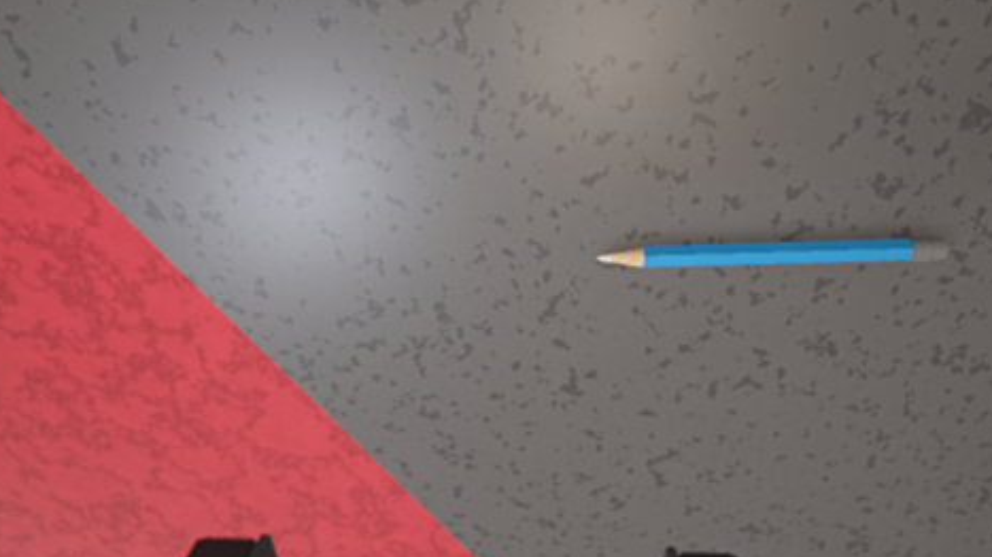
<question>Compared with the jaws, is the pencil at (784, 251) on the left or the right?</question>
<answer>The pencil at (784, 251)? right.</answer>
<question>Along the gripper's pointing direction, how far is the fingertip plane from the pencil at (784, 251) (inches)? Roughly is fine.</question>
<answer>5in along the approach axis.</answer>
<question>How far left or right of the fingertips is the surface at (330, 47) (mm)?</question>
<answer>Maybe 59mm to the left.</answer>
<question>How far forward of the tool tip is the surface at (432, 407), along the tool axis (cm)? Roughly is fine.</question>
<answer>About 14cm along the axis.</answer>
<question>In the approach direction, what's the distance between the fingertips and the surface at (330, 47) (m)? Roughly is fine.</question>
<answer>Looks like 0.14m.</answer>
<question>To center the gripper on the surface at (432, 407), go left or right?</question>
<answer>From what I can see, left.</answer>
